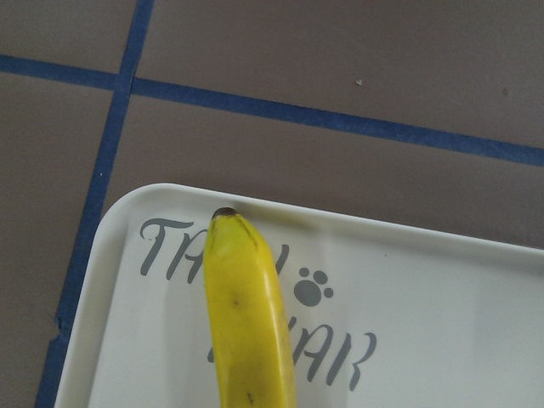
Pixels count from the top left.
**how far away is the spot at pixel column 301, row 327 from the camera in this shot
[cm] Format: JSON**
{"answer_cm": 19.8}

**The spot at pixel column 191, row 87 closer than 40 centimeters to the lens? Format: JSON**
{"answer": true}

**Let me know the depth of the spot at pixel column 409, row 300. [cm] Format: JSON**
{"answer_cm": 19.7}

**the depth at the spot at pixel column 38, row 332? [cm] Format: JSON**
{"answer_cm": 20.4}

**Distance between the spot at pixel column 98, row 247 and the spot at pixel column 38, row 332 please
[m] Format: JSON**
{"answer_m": 0.057}

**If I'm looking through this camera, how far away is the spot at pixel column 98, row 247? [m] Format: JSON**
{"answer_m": 0.198}

